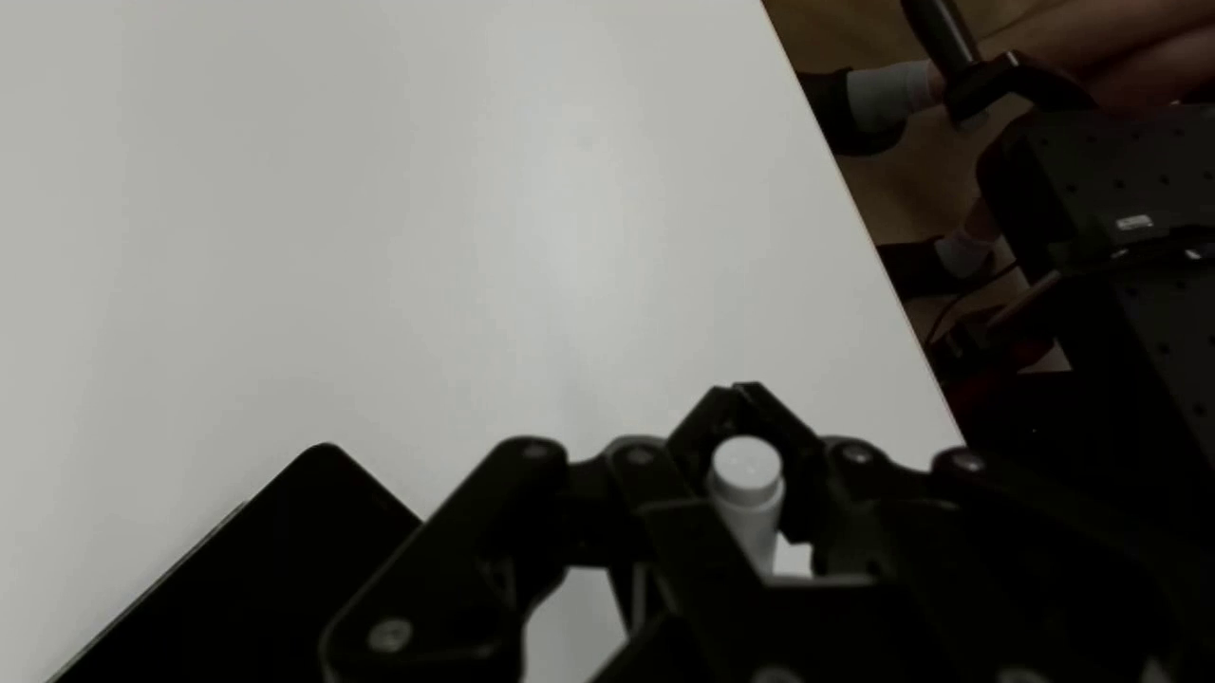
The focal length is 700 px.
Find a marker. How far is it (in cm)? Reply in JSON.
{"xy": [746, 475], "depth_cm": 12.3}
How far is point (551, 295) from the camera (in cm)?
32.2
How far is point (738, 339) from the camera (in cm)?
32.6
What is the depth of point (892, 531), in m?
0.097
